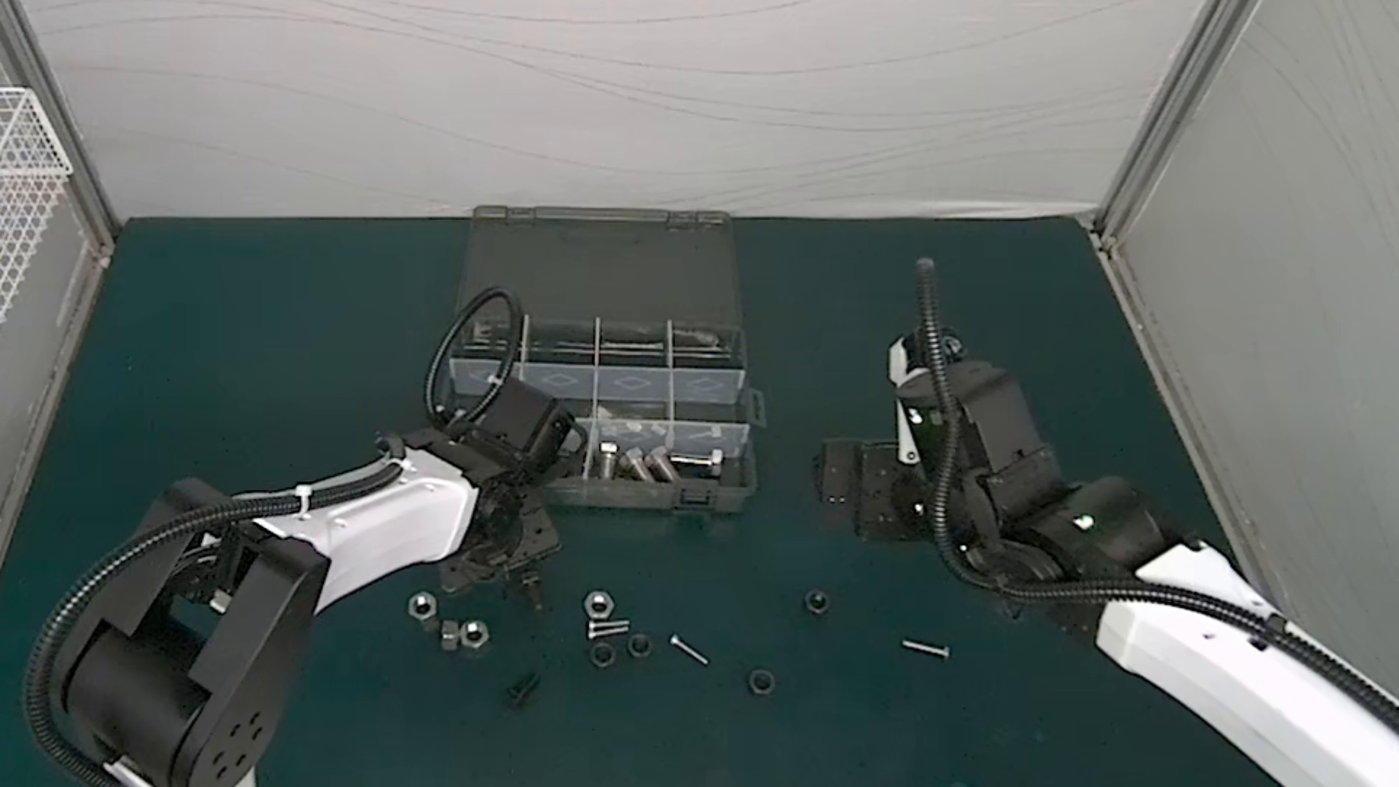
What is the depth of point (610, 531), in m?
1.014
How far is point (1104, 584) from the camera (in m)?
0.535
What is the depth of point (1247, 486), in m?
1.065
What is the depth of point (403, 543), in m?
0.621
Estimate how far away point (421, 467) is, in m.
0.666
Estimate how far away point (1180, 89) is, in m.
1.117
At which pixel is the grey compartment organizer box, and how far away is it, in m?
(640, 319), 1.099 m
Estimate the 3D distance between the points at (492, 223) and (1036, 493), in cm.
78.1
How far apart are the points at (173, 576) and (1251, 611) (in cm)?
52.4
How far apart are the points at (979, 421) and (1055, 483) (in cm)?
6.6
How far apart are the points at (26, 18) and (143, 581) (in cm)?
77.5
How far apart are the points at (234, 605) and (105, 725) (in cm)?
7.7
